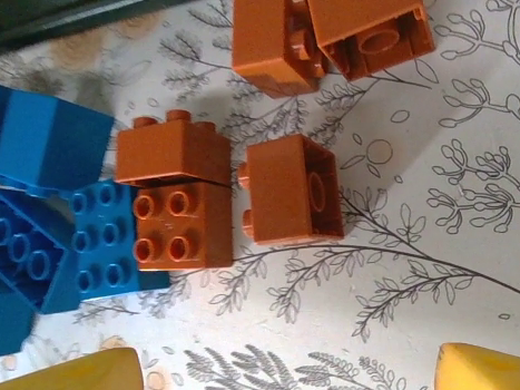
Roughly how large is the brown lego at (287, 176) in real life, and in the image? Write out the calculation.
True size ≈ 3.2 cm
Edge pixels: (284, 137), (294, 242)
Size in pixels = sqrt((294 - 284)^2 + (242 - 137)^2) = 105 px
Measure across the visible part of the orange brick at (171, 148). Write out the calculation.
True size ≈ 4.2 cm
Edge pixels: (117, 148), (229, 148)
Size in pixels = 229 - 117 = 112 px
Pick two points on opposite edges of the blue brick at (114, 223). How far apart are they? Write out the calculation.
True size ≈ 4.4 cm
Edge pixels: (108, 181), (124, 292)
Size in pixels = sqrt((124 - 108)^2 + (292 - 181)^2) = 112 px
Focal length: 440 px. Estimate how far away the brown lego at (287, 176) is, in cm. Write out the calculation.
Depth = focal length * true size / size in pixels = 440 * 3.2 / 105 = 13.4 cm
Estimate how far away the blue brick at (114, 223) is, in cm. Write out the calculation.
Depth = focal length * true size / size in pixels = 440 * 4.4 / 112 = 17.3 cm
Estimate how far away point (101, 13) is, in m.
0.174
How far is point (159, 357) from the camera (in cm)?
18.2
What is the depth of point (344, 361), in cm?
14.9
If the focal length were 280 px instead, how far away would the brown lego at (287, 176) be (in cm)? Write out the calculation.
Depth = focal length * true size / size in pixels = 280 * 3.2 / 105 = 8.5 cm
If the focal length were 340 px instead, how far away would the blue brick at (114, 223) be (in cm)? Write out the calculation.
Depth = focal length * true size / size in pixels = 340 * 4.4 / 112 = 13.4 cm
